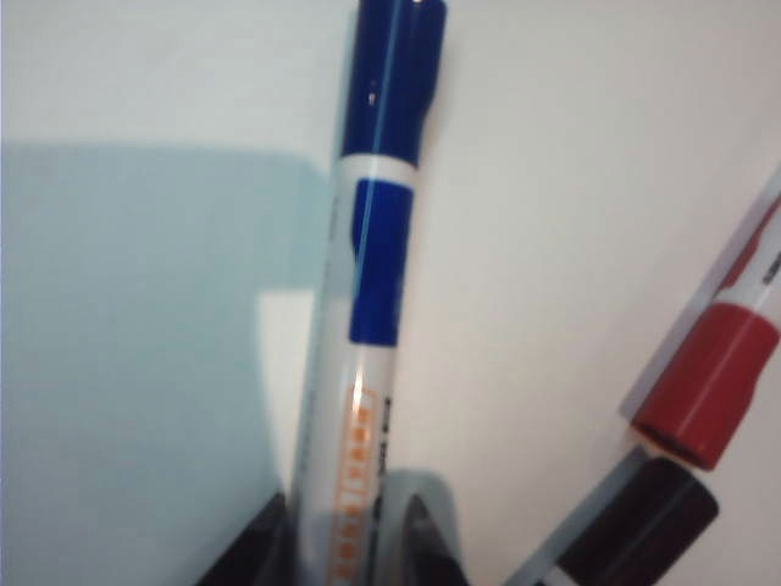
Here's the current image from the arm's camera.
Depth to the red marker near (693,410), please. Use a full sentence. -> The red marker near (693,410) has a depth from the camera of 10.8 cm.
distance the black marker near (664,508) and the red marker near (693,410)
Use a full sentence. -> The estimated distance from the red marker near (693,410) to the black marker near (664,508) is 1.9 cm.
